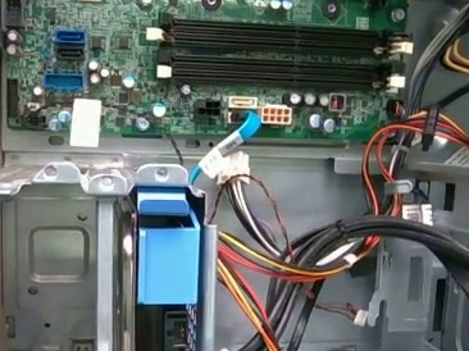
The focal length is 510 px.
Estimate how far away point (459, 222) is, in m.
0.273
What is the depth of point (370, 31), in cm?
31.1
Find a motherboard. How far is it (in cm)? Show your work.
Pixel: (171, 3)
Endpoints: (3, 9), (405, 12)
Size in the image = √((405 - 3)² + (12 - 9)²) = 402 px
Real size ≈ 24.5 cm
Depth = focal length · real size / size in the image = 510 · 24.5 / 402 = 31.1 cm
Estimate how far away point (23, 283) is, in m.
0.325
